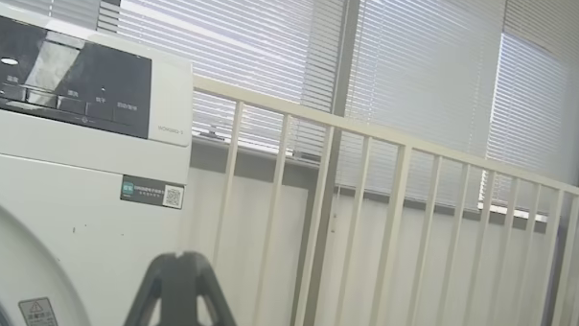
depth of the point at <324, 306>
1.64m

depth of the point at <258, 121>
1.44m

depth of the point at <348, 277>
1.67m

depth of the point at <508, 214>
2.07m

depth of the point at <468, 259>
1.95m

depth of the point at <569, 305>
2.31m

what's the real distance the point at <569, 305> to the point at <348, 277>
1.23m

